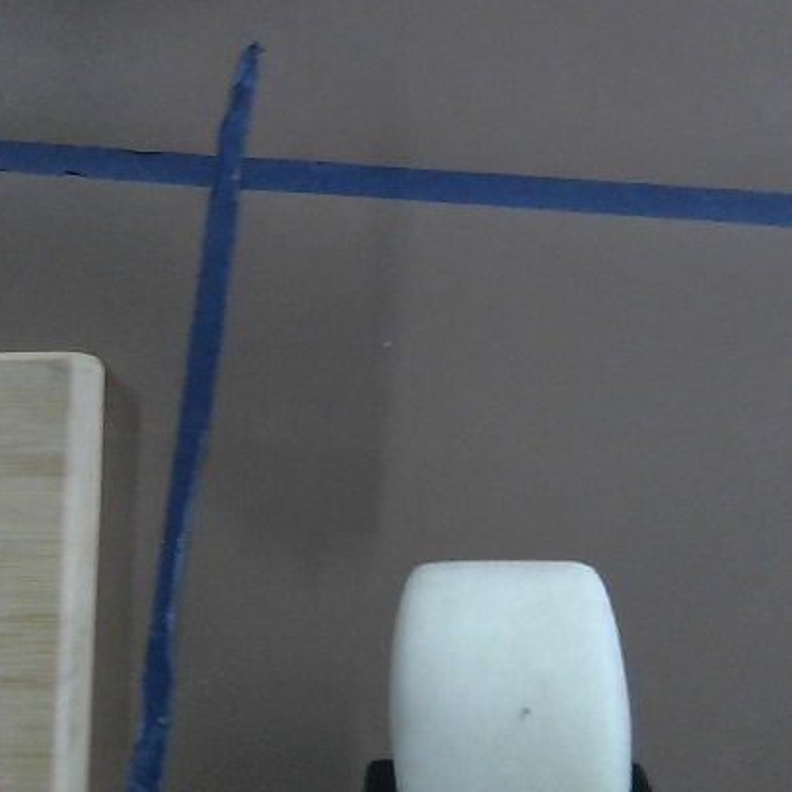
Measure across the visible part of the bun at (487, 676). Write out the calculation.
True size ≈ 3.7 cm
Edges: (392, 676), (623, 676)
Size in pixels = 623 - 392 = 231 px
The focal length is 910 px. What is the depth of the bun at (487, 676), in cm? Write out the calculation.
Distance from the camera = focal length · true size / size in pixels = 910 · 3.7 / 231 = 14.6 cm
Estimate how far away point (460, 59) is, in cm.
27.7
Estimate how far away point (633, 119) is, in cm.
27.3
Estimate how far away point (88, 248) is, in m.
0.27
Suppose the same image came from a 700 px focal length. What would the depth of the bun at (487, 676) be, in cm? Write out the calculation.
Distance from the camera = focal length · true size / size in pixels = 700 · 3.7 / 231 = 11.2 cm
